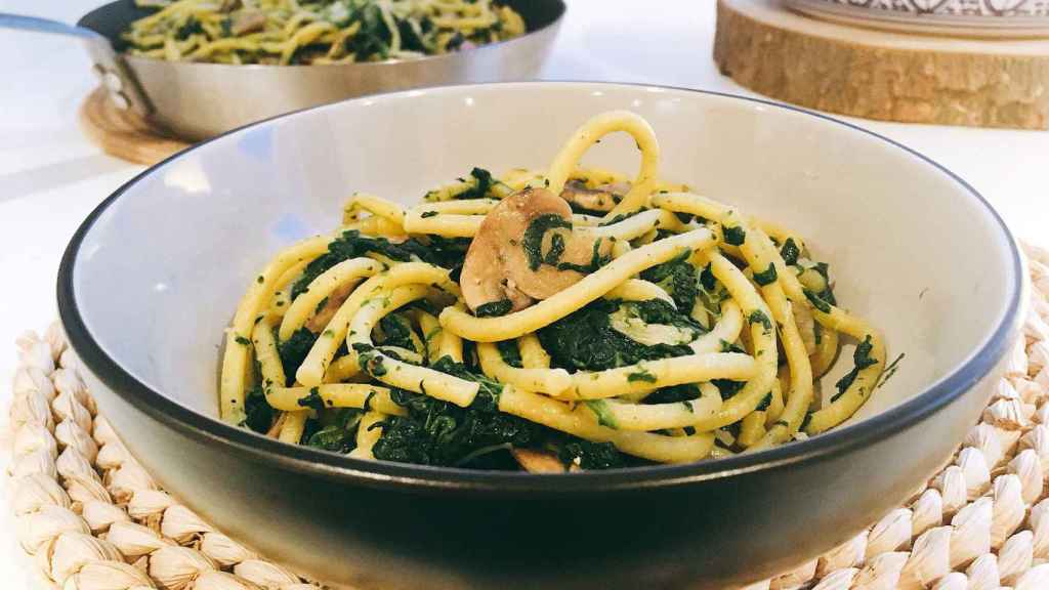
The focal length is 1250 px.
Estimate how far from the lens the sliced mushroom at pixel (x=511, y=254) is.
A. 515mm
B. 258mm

B

